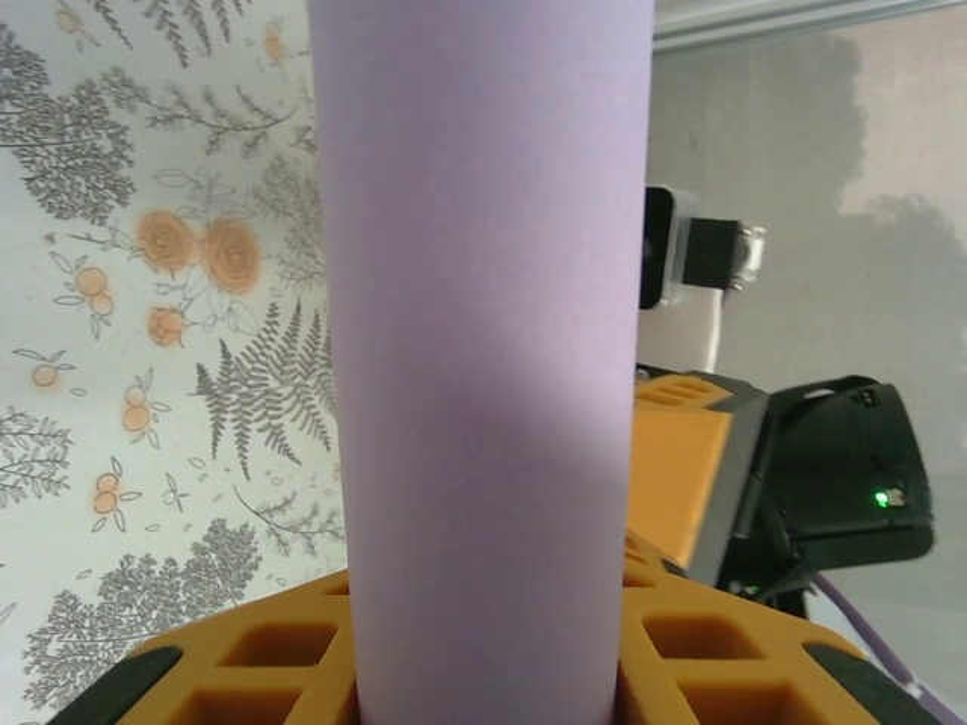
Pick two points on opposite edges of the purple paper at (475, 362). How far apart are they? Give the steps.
Real size ≈ 2.6 cm
Endpoints: (336, 362), (632, 362)
Size in the image = 632 - 336 = 296 px
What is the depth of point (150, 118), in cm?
26.7
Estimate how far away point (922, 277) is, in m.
0.65
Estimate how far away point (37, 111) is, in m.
0.22
